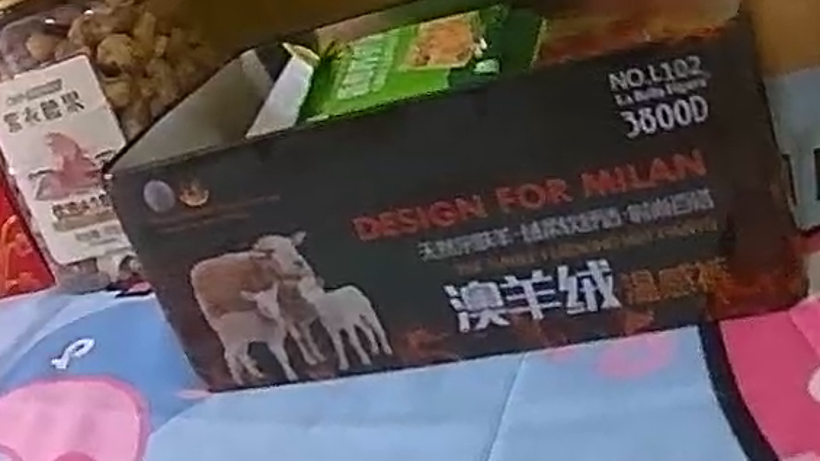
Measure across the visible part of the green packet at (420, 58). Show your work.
Actual size ≈ 8.0 cm
Edge pixels: (310, 85), (541, 29)
Apparent size = sqrt((541 - 310)^2 + (85 - 29)^2) = 238 px
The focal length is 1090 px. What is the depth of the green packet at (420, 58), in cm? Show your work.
Depth = focal length * actual size / apparent size = 1090 * 8.0 / 238 = 36.6 cm
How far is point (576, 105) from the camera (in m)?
0.278
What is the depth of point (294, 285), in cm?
32.5
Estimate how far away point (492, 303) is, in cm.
31.3
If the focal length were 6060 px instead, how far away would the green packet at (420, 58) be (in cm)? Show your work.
Depth = focal length * actual size / apparent size = 6060 * 8.0 / 238 = 203.7 cm
